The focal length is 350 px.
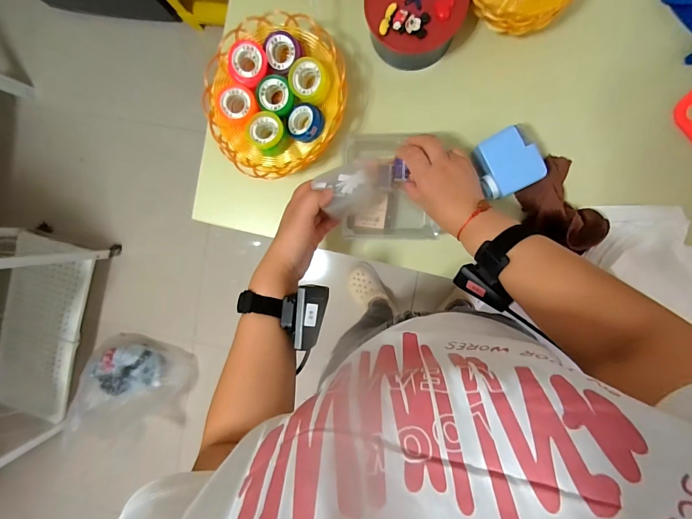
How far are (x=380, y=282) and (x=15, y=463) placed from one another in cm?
228.5

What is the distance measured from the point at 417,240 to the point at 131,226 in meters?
1.43

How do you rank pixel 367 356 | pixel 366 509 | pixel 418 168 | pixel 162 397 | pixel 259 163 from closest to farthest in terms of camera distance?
pixel 366 509 < pixel 367 356 < pixel 418 168 < pixel 259 163 < pixel 162 397

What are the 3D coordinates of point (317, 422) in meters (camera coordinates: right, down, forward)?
(-0.017, 0.096, 0.209)

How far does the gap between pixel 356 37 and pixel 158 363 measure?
1.36m

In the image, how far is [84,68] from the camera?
4.942 feet

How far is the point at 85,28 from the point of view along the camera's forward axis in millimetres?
1448

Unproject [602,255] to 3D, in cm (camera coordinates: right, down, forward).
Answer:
(35.1, -0.5, 48.4)

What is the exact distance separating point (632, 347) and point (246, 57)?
524 millimetres

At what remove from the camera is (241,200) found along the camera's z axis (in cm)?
59.3

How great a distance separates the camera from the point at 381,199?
51.0 cm

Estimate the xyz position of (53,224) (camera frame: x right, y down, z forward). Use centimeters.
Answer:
(-125.3, -14.9, 151.3)

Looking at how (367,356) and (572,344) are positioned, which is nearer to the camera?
(367,356)

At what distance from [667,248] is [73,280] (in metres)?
1.73

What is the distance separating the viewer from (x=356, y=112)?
52.5cm

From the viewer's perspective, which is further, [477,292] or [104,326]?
[104,326]

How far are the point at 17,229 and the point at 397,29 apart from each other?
1744mm

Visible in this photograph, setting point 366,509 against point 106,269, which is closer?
point 366,509

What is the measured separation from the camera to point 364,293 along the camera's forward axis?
1261 millimetres

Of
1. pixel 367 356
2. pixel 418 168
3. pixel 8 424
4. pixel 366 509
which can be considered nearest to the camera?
pixel 366 509

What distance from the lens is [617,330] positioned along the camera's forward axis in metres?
0.28

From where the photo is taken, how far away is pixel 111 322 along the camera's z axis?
1472mm

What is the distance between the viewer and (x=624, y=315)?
0.28 metres
